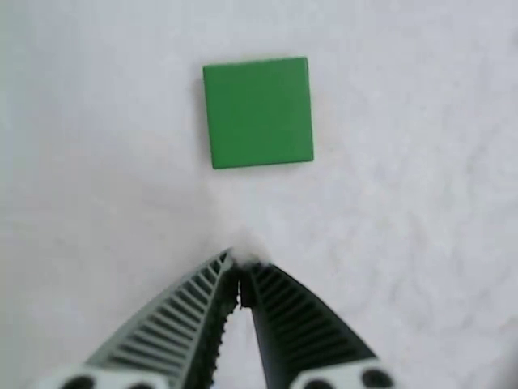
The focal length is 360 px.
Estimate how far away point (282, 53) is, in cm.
13.1
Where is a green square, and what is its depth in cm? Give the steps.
Location: (257, 111)
Edges: (207, 117), (311, 108)
Apparent span = √((311 − 207)² + (117 − 108)²) = 104 px
Actual span ≈ 3.5 cm
Depth = focal length × actual span / apparent span = 360 × 3.5 / 104 = 12.1 cm
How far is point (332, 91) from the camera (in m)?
0.132
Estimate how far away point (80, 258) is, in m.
0.141
